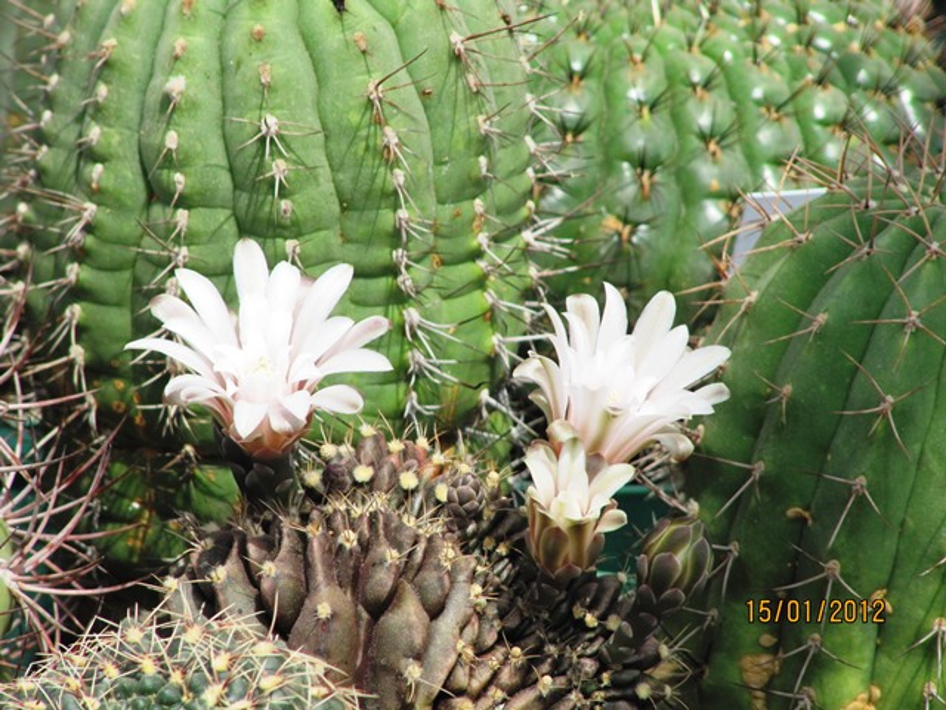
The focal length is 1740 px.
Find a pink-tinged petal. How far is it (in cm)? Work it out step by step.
Pixel: (176, 354)
Edge pixels: (132, 340), (216, 377)
Span in the image = sqrt((216 - 132)^2 + (377 - 340)^2) = 92 px
Actual span ≈ 1.8 cm
Depth = focal length * actual span / span in the image = 1740 * 1.8 / 92 = 34.0 cm
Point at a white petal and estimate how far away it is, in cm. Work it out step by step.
Pixel: (207, 305)
Edge pixels: (184, 269), (234, 343)
Span in the image = sqrt((234 - 184)^2 + (343 - 269)^2) = 89 px
Actual span ≈ 1.8 cm
Depth = focal length * actual span / span in the image = 1740 * 1.8 / 89 = 35.2 cm
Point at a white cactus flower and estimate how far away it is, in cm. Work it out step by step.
Pixel: (265, 349)
Edge pixels: (129, 343), (389, 364)
Span in the image = sqrt((389 - 129)^2 + (364 - 343)^2) = 261 px
Actual span ≈ 5.3 cm
Depth = focal length * actual span / span in the image = 1740 * 5.3 / 261 = 35.3 cm
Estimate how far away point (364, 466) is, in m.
0.369
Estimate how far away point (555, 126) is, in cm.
48.2
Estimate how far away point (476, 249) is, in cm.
42.2
